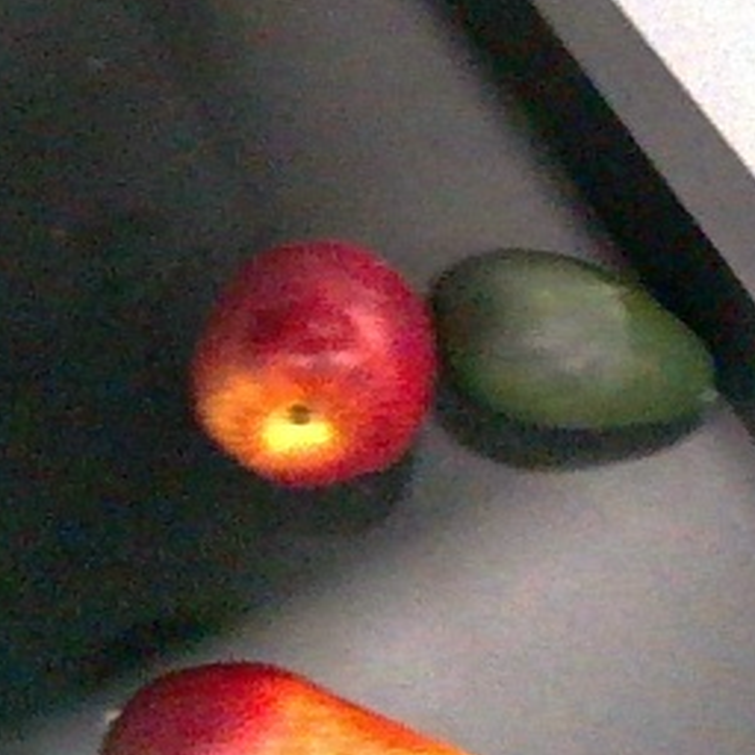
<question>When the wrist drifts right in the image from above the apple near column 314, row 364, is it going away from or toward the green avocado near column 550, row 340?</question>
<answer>Toward</answer>
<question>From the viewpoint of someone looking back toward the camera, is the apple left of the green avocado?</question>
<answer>No</answer>
